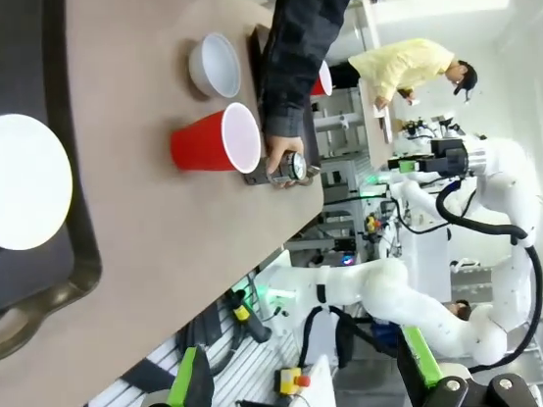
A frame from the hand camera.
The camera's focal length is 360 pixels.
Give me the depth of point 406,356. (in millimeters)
Approximately 107 millimeters.

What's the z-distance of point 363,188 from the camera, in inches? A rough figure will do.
Approximately 107 inches.

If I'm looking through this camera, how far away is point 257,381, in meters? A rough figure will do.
Approximately 1.05 meters.

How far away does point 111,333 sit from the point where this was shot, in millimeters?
Approximately 413 millimeters.

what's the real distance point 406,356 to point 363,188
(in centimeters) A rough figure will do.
Approximately 271 centimeters.

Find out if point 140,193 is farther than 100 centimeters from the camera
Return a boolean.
False

